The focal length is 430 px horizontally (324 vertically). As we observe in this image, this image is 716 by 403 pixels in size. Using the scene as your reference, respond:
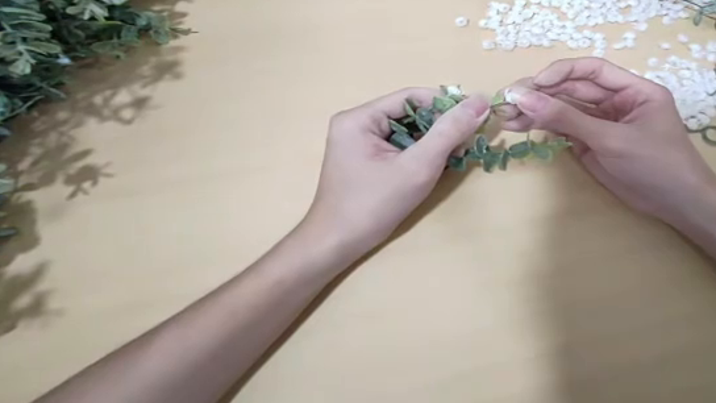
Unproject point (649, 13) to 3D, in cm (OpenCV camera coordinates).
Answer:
(21.7, -18.3, 24.8)

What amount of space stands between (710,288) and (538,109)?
0.555 ft

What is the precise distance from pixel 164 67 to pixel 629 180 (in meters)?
0.322

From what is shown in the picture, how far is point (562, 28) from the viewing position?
261mm

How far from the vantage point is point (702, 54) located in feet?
0.774

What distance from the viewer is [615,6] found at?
254 millimetres

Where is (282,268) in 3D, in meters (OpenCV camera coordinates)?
(-0.030, 0.038, 0.238)

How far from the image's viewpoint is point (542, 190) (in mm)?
254

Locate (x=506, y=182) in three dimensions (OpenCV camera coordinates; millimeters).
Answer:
(91, -12, 261)

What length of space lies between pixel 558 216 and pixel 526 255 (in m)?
0.035

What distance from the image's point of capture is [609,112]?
0.223 meters

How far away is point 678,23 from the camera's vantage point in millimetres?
244

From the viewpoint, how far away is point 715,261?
0.219 metres

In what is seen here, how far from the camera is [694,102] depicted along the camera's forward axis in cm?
23.5

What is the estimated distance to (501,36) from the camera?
27.0 cm

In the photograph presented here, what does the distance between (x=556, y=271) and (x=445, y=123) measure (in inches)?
5.23

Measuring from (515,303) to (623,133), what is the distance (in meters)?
0.138
